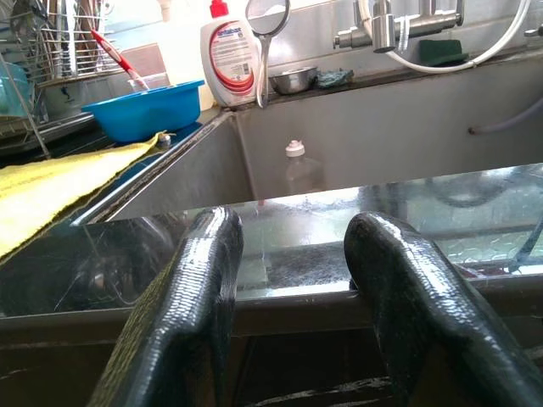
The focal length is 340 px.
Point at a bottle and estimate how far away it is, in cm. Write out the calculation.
Location: (229, 48)
Edges: (200, 52), (258, 52)
Size in pixels = 258 - 200 = 58 px
Physical size ≈ 9.2 cm
Depth = focal length * physical size / size in pixels = 340 * 9.2 / 58 = 53.9 cm
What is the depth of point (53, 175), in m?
0.347
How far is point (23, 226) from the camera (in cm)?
22.2
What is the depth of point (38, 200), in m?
0.266
